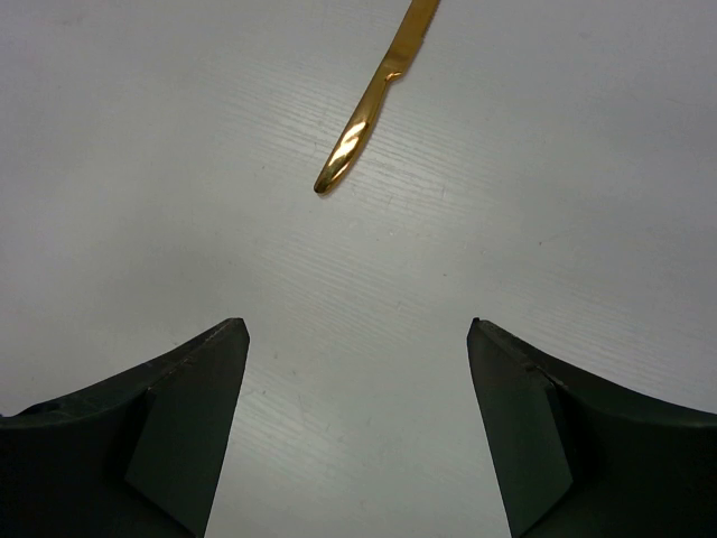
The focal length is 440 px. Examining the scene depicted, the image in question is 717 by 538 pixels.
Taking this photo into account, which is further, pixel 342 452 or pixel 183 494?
pixel 342 452

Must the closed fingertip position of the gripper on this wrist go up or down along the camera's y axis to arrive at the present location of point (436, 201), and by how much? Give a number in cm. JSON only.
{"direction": "up", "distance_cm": 6.5}

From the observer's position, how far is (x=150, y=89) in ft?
1.17

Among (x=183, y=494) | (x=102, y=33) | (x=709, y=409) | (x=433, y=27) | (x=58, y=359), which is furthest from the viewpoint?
(x=102, y=33)

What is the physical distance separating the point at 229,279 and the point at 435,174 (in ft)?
0.54

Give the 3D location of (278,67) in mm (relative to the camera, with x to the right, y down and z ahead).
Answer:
(-58, -151, 333)

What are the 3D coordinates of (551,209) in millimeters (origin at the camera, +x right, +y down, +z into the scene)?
(125, -37, 279)

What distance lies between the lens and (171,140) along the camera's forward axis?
347 mm

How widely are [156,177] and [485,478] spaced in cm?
32.0

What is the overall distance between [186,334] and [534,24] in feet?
1.07

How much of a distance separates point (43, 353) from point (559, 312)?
388 millimetres

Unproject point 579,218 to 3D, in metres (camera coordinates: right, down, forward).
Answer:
(0.141, -0.031, 0.274)

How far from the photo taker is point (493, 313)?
280mm

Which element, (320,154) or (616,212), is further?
(320,154)

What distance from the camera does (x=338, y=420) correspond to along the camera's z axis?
294 mm

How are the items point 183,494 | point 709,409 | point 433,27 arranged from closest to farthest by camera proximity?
point 183,494 → point 709,409 → point 433,27

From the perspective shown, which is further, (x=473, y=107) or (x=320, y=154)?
(x=320, y=154)

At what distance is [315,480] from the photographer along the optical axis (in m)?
0.29

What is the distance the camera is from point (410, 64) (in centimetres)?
30.9

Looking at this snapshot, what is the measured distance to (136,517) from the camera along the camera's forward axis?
0.254 ft

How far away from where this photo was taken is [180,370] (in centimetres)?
9.7

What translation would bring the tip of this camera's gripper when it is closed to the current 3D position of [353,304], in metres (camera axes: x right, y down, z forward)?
(-0.001, 0.004, 0.151)

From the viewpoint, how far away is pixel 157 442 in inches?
3.34

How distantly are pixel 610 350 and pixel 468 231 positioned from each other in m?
0.11

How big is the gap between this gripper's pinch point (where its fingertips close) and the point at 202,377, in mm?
56

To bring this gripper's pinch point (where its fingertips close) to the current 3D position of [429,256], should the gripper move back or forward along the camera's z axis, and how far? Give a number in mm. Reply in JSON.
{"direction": "forward", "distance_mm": 144}

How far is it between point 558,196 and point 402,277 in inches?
4.38
